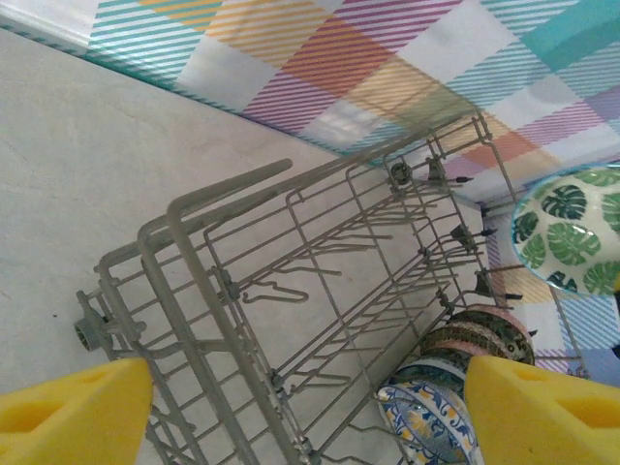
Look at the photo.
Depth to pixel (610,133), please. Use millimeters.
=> About 564 mm.
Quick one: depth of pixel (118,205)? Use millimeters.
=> 351 mm from the camera.
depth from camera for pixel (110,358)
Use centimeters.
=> Somewhere near 30.4 cm.
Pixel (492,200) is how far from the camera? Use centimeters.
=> Maybe 80.4 cm.
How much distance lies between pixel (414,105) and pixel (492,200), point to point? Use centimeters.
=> Best guess: 42.3 cm.
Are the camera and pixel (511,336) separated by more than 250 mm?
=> yes
